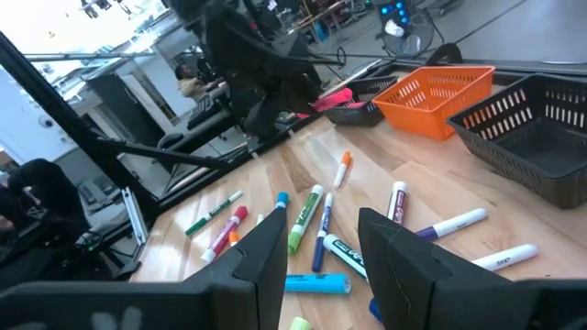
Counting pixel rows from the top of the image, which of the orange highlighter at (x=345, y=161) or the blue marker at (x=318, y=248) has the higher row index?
the blue marker
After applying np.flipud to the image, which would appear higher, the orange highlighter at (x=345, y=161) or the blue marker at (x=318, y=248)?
the blue marker
